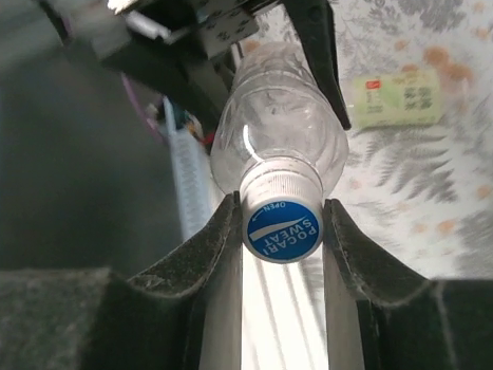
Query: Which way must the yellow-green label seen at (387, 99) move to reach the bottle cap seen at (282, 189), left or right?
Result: Left.
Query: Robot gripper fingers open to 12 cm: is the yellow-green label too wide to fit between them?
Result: No.
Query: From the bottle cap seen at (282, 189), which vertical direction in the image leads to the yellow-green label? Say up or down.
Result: Up.
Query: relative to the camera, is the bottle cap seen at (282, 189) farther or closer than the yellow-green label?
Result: Closer.
